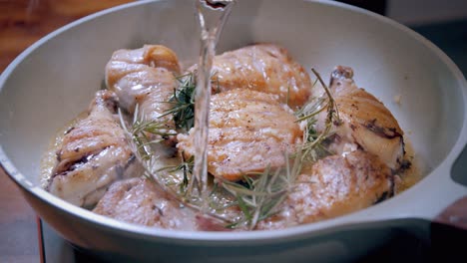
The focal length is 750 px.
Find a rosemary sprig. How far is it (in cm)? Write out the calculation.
Location: (150, 159)
Endpoints: (119, 109), (227, 222)
Size in pixels = √((227 - 119)² + (222 - 109)²) = 156 px
True size ≈ 10.5 cm
Distance from the camera = focal length · true size / size in pixels = 750 · 10.5 / 156 = 50.5 cm
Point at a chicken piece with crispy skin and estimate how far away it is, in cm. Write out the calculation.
Location: (333, 189)
Endpoints: (256, 226), (387, 166)
Size in pixels = √((387 - 256)² + (226 - 166)²) = 144 px
True size ≈ 8.2 cm
Distance from the camera = focal length · true size / size in pixels = 750 · 8.2 / 144 = 42.7 cm
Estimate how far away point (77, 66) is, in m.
0.575
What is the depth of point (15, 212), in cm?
50.3
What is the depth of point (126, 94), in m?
0.545
